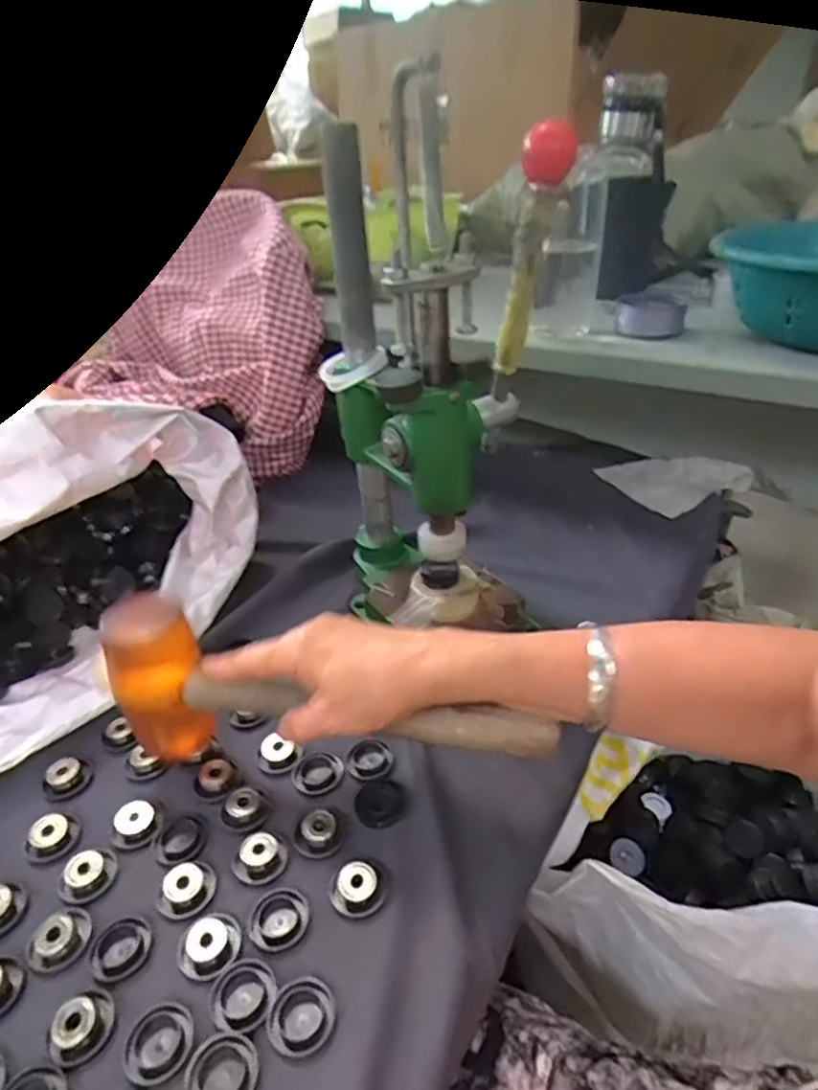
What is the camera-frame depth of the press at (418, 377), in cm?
52.1
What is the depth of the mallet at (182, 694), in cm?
41.4
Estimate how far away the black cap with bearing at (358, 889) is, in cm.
39.0
